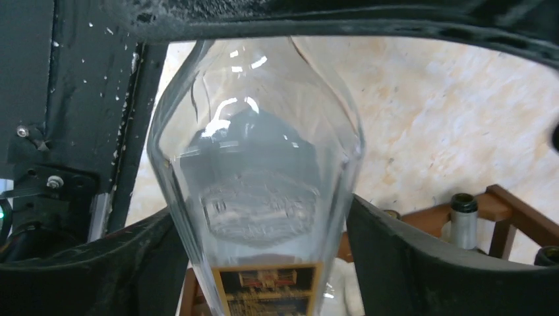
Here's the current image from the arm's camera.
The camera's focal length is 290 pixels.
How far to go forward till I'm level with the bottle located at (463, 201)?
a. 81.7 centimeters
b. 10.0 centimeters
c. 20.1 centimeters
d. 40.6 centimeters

b. 10.0 centimeters

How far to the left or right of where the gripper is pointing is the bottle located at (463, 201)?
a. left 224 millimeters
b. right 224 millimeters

b. right 224 millimeters

